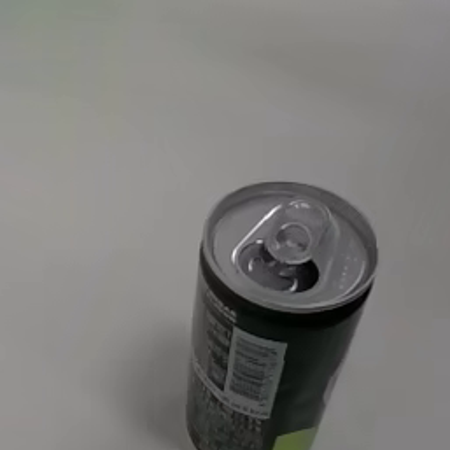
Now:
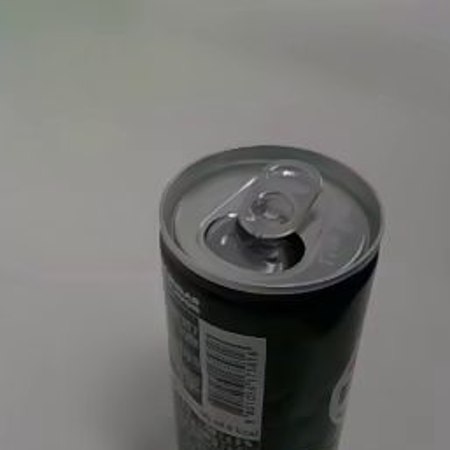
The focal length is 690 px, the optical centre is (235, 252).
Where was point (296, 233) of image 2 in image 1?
[312, 260]
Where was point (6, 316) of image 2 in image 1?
[23, 300]
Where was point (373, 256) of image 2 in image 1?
[371, 283]
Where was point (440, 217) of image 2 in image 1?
[401, 220]
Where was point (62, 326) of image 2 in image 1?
[75, 311]
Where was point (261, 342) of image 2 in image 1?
[283, 346]
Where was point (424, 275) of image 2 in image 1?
[388, 273]
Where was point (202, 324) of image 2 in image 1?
[236, 330]
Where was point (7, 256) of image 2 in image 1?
[19, 244]
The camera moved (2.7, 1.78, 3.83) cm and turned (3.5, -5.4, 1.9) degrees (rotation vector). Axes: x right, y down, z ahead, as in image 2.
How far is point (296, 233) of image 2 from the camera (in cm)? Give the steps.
In image 1: (312, 260)
Lens distortion: small
Without the rotation = (312, 260) rotated by (-3.5, 5.4, -1.9) degrees = (380, 299)
Parallax in x = 380 − 296 = 84 px
Pixels from centre = 380 − 235 = 145 px
Depth = (focal length × move right − pixels from centre × move ahead) ÷ parallax = (690 × 2.7 − 145 × 3.83) ÷ 84 = (1863 − 555.35) ÷ 84 = 1307.65 ÷ 84 = 15.6 cm
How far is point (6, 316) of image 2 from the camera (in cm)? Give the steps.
In image 1: (23, 300)
Lens distortion: small
Without the rotation = (23, 300) rotated by (-3.5, 5.4, -1.9) degrees = (94, 347)
Parallax in x = 94 − 6 = 88 px
Pixels from centre = 94 − 235 = -141 px
Depth = (focal length × move right − pixels from centre × move ahead) ÷ parallax = (690 × 2.7 − (-141) × 3.83) ÷ 88 = (1863 − (-540.03)) ÷ 88 = 2403.03 ÷ 88 = 27.3 cm
